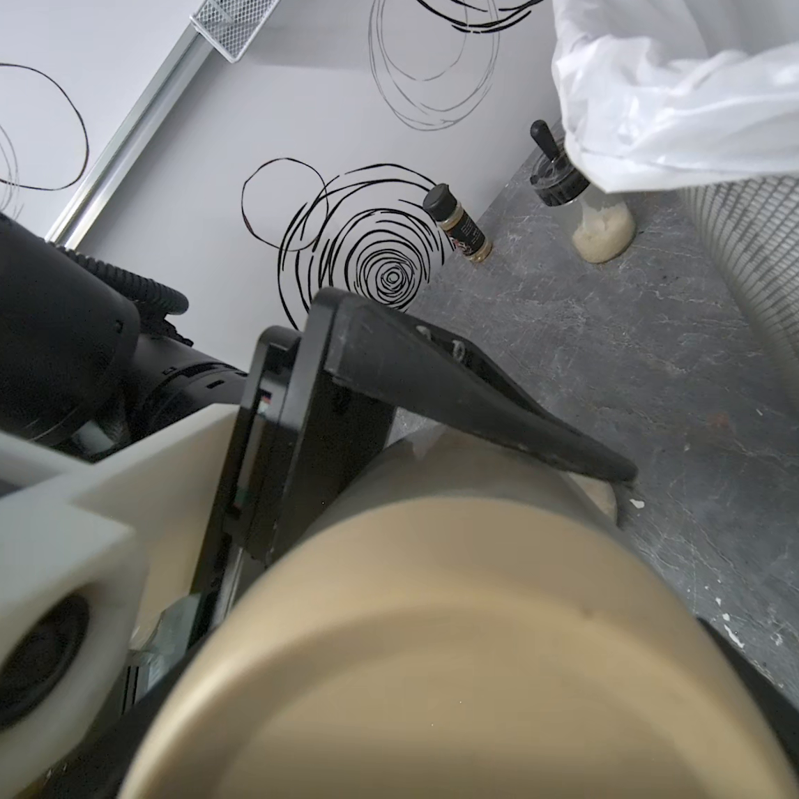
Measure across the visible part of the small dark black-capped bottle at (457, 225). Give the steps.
Real span ≈ 11.3 cm
Endpoints: (430, 190), (483, 260)
Span in pixels = sqrt((483 - 430)^2 + (260 - 190)^2) = 88 px
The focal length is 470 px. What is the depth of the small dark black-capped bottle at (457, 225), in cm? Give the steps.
Depth = focal length * real span / span in pixels = 470 * 11.3 / 88 = 60.4 cm
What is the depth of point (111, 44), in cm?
51.9
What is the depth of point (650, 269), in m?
0.454
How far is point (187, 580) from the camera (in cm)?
12.1
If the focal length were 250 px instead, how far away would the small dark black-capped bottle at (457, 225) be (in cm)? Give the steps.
Depth = focal length * real span / span in pixels = 250 * 11.3 / 88 = 32.1 cm
